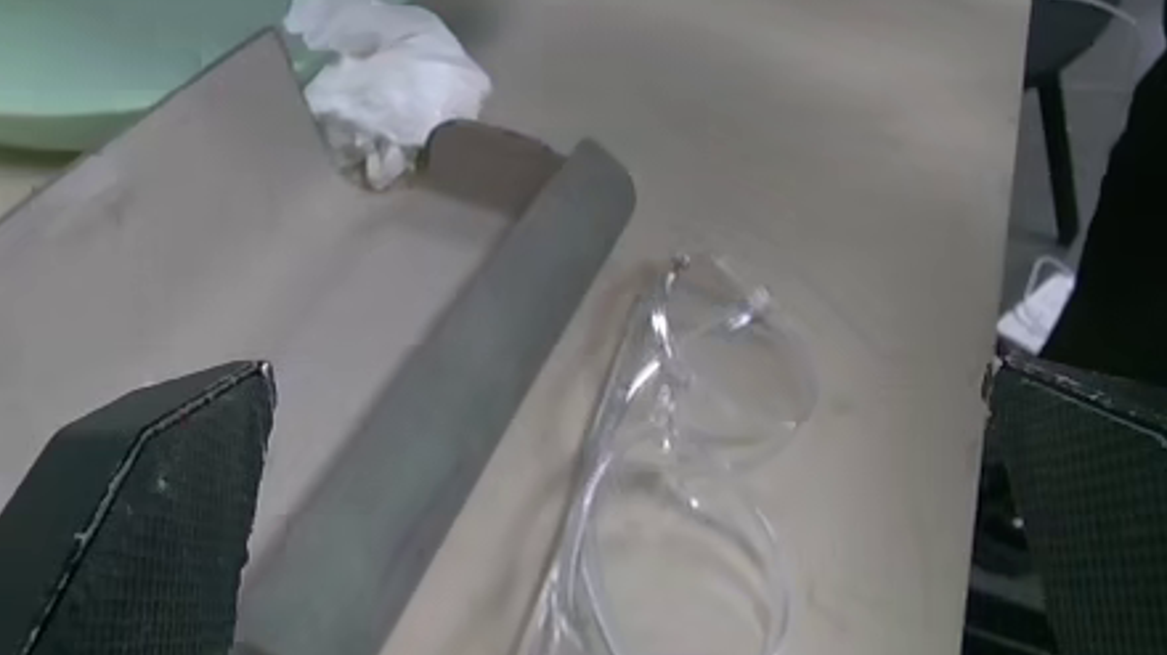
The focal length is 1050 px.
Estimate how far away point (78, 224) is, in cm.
23.2
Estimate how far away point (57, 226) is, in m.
0.228
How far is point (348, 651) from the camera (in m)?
0.169
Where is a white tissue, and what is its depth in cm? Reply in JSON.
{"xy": [401, 78], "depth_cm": 30.4}
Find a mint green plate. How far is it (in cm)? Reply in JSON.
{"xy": [30, 25], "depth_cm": 37.0}
